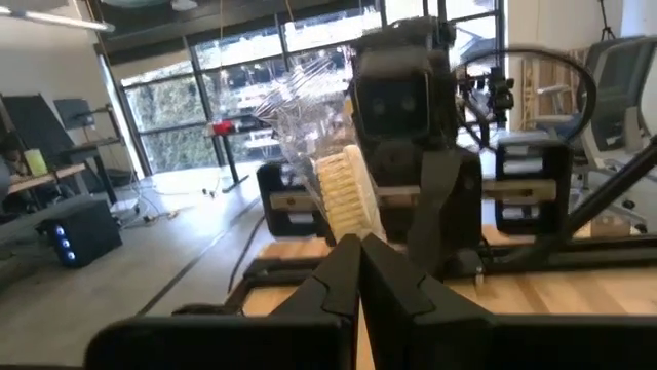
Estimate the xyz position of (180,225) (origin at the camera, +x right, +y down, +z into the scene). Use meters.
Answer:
(-1.643, 0.408, 3.612)

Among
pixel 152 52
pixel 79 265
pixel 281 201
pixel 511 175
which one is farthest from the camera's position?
pixel 152 52

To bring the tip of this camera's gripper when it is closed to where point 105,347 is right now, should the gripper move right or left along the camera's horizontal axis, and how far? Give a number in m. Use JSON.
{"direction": "left", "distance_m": 0.034}

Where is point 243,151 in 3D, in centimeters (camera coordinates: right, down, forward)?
(-125.4, -52.6, 479.7)

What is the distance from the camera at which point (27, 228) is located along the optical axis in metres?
2.945

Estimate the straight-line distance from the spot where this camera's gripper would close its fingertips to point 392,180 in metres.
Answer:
0.109

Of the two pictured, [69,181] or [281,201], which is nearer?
[281,201]

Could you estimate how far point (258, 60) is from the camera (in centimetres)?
451.5

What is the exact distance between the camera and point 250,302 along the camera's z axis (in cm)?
59.2

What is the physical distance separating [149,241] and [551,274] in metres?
3.604

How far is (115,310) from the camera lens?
223.6 cm

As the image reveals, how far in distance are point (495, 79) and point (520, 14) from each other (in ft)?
8.712

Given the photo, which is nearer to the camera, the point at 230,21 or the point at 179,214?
the point at 179,214

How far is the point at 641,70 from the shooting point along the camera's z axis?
1.848 m

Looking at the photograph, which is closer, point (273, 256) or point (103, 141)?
point (273, 256)

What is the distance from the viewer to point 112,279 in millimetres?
2700

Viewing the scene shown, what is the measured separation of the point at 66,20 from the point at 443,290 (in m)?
5.818

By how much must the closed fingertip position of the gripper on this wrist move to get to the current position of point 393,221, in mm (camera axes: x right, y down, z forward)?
(30, 2, 104)

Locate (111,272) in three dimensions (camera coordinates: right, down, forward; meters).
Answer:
(-1.872, 0.723, 2.808)

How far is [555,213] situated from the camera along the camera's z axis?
7.57 inches

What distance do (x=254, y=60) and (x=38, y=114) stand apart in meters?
2.488

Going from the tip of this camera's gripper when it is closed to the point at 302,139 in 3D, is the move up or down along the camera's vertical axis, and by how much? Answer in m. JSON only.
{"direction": "up", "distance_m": 0.036}

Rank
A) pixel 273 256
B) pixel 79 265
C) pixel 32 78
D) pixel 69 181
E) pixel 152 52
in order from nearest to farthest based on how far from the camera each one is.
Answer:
1. pixel 273 256
2. pixel 79 265
3. pixel 69 181
4. pixel 32 78
5. pixel 152 52

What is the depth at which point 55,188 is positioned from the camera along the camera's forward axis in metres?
3.393

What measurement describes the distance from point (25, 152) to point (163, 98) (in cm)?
209.2

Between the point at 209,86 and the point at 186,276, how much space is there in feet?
10.229

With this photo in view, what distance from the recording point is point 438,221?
0.153 metres
